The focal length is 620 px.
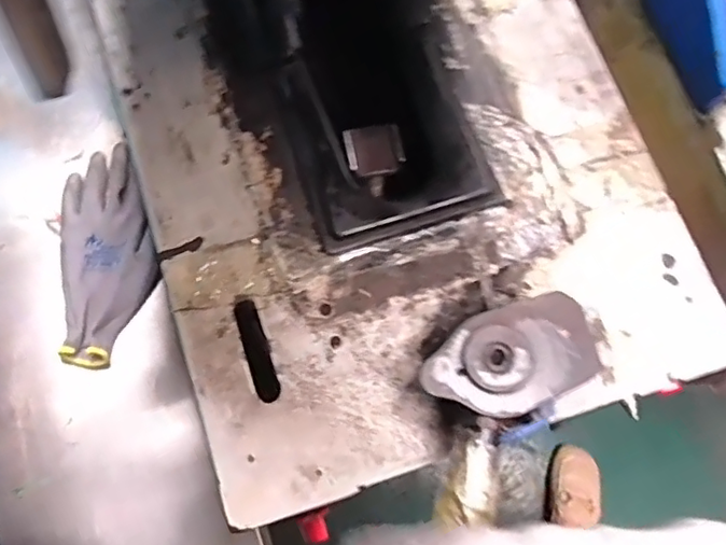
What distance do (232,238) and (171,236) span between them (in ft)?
0.15

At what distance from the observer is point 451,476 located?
0.38 m

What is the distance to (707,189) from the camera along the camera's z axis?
0.54 m

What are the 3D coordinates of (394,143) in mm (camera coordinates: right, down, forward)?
(27, -111, 535)

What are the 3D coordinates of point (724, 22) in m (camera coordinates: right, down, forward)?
(0.275, -0.191, 0.482)

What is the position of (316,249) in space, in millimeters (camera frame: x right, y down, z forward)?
(-36, -18, 480)

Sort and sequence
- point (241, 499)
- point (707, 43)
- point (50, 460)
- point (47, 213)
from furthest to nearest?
point (47, 213)
point (50, 460)
point (707, 43)
point (241, 499)

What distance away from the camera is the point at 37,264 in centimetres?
62.1

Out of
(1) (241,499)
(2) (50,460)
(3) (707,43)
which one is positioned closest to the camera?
(1) (241,499)

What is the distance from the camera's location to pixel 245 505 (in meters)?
0.43

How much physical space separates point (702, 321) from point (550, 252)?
12.3 cm

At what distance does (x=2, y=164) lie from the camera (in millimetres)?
649

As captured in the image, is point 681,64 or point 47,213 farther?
point 47,213

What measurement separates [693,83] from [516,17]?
15.6cm

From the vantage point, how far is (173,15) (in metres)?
0.53

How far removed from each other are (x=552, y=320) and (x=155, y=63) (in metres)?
0.38

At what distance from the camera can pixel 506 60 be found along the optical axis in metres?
0.53

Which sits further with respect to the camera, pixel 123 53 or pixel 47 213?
pixel 47 213

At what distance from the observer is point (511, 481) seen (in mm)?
1296

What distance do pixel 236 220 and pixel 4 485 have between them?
33.9 centimetres

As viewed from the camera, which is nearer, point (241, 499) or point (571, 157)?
point (241, 499)

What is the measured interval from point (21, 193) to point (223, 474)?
400 mm

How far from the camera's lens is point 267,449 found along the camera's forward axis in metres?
0.44
